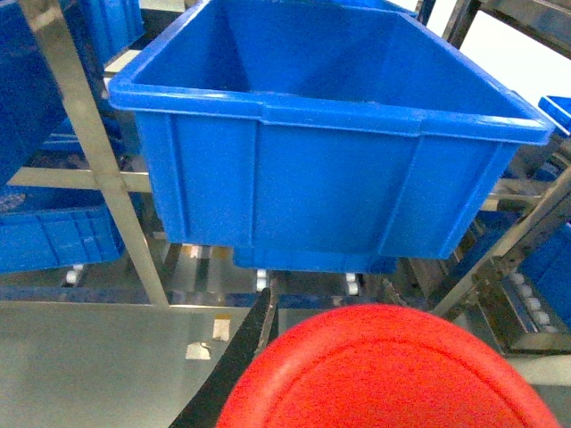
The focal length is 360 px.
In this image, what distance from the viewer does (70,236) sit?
0.790m

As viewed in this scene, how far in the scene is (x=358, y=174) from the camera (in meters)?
0.313

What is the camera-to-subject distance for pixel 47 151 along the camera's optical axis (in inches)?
19.25

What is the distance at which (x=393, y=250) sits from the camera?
0.380 metres

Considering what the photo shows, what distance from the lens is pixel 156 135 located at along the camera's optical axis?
0.950 feet

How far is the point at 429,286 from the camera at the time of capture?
91.7 centimetres

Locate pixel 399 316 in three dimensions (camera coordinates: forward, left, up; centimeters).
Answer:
(8.1, -2.4, -2.1)

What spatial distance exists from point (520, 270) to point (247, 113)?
0.895 meters

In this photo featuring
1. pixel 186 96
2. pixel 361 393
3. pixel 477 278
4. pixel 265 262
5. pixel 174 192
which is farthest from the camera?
pixel 265 262

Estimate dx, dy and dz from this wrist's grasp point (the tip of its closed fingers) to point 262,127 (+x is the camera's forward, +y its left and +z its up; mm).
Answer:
(181, 32, 97)

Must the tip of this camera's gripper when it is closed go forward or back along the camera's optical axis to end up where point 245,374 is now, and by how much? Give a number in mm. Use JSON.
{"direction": "back", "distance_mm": 33}

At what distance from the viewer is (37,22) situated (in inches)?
13.30

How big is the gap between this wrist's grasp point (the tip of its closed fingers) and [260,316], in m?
0.023

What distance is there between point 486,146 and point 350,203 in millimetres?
123

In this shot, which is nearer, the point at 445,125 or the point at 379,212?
the point at 445,125

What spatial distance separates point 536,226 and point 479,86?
1.417ft

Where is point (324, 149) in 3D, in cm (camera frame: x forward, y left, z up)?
(29.4, -2.6, 6.1)

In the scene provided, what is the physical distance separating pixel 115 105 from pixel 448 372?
0.278m

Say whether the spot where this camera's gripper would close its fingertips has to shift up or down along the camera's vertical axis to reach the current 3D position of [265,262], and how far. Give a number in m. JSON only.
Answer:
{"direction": "down", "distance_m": 0.074}

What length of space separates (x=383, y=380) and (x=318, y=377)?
21 millimetres

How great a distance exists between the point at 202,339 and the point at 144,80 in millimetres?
867

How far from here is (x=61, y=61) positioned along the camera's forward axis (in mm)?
366

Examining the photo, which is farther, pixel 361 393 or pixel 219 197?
pixel 219 197

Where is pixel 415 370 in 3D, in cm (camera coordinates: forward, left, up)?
(7.0, -2.4, -2.9)

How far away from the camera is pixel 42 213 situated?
2.423ft

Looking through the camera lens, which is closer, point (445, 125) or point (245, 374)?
point (245, 374)

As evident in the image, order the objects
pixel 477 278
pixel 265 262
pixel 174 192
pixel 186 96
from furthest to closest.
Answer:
pixel 265 262 > pixel 477 278 > pixel 174 192 > pixel 186 96
